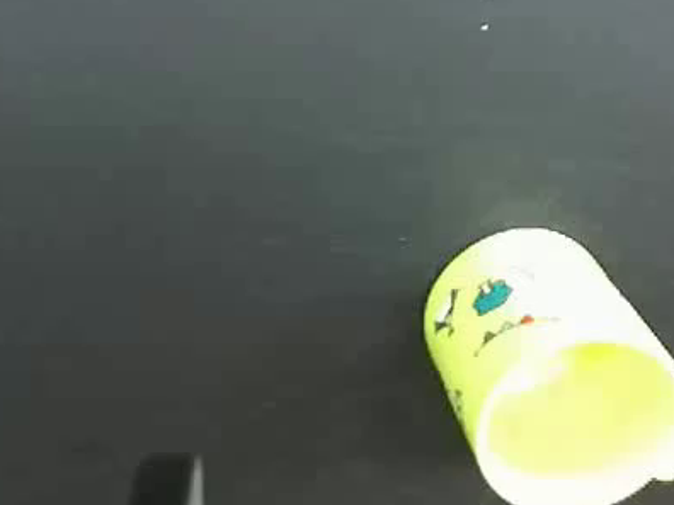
Input: Pixel <240, 254> and pixel <16, 215>: distance? (Unit: centimeters)
Output: 9.5 centimeters.
Input: Depth of pixel <557, 335> from the viewer? (Unit: centimeters)
Output: 47.1 centimeters.
Input: Range to pixel <632, 386>? (Unit: centimeters)
Output: 52.3 centimeters.
Input: How far from the camera would you say pixel <128, 46> is? (Unit: centimeters)
Output: 48.7 centimeters.
Input: What distance is there between pixel <130, 291> and pixel <632, 386>? (Unit: centimeters)
Output: 21.6 centimeters.
Input: Depth reading at pixel <555, 301>? (Unit: centimeters)
Output: 49.4 centimeters.
Input: Depth estimate for pixel <240, 254>, please. (Unit: centimeters)
Output: 53.6 centimeters.
Input: Estimate, in the real 3D scene, the distance from pixel <128, 46> to pixel <557, 335>. (Unit: centimeters)
Output: 19.8 centimeters.
